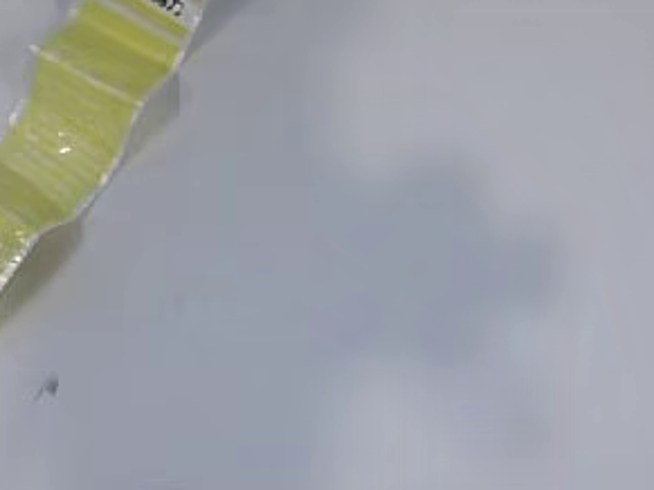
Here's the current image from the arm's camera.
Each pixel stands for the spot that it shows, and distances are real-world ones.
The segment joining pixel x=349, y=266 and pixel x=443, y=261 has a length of 31 millimetres.
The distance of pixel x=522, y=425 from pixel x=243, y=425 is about 90 millimetres.
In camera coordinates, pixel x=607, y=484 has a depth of 347 millimetres.
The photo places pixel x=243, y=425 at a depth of 361 millimetres.
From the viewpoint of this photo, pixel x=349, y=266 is 365 millimetres away.
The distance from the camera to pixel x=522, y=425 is 352 millimetres.
